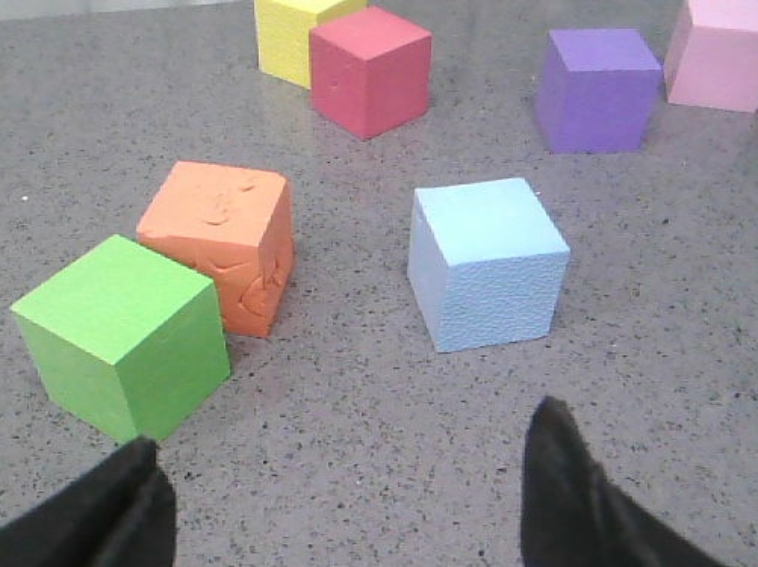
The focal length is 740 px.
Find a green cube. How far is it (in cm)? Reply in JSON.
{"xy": [121, 328], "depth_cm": 30.2}
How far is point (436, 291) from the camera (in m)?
0.364
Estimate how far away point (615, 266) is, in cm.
42.7
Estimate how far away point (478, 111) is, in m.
0.550
